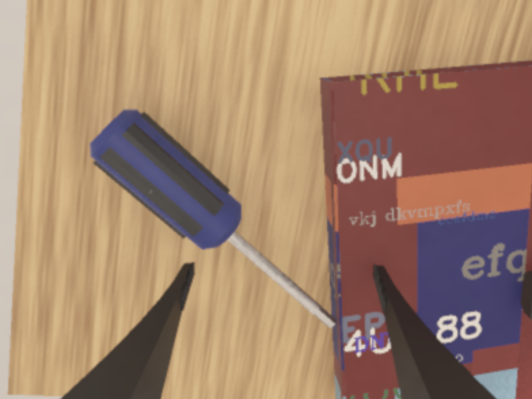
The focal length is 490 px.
- Is the separation between the screwdriver and the tool tip below 3 cm? Return JSON.
- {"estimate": false}
- Is the separation between the book and the tool tip below 10 cm? Return JSON.
- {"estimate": true}
- Is the separation between point (263,139) and the tool tip below 10 cm? Return JSON.
- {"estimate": true}
